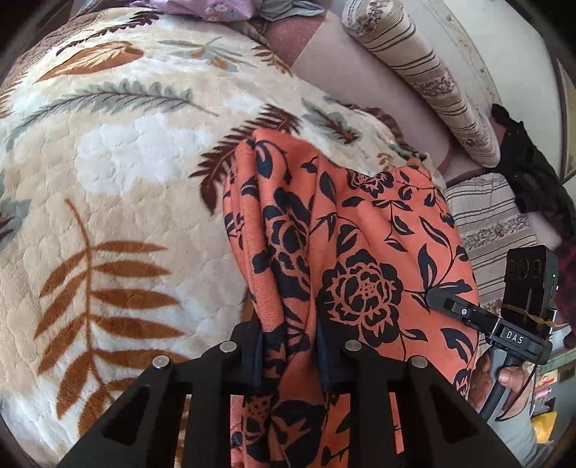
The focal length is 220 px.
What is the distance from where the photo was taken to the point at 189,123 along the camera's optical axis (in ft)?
0.57

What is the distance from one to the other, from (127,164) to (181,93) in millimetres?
117

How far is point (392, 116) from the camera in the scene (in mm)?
482

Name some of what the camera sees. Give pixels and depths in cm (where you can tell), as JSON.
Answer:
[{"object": "dark garment", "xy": [532, 172]}, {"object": "striped pillow", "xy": [493, 223]}, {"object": "cream leaf-patterned blanket", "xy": [107, 172], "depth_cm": 11.4}, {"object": "striped bolster", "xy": [425, 75]}, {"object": "orange garment", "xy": [364, 252], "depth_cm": 15.0}]

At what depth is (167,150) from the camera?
151 mm

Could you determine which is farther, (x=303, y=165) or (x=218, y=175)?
(x=218, y=175)

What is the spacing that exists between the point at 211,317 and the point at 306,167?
0.12 metres

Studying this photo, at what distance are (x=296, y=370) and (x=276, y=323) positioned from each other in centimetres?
2.3

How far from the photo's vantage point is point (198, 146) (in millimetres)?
171

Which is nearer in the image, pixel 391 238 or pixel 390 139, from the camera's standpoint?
pixel 391 238

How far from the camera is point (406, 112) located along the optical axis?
47.4cm

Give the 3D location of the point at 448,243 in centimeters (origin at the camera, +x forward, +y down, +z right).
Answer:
(17.1, -0.4, 15.5)

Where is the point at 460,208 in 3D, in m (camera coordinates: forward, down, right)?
(0.606, -0.138, 0.627)

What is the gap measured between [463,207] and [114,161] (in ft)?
2.98

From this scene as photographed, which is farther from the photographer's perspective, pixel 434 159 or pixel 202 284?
pixel 434 159

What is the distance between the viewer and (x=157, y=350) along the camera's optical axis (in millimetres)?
98

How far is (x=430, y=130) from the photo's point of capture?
0.52 meters

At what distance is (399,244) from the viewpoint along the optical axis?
0.17 metres
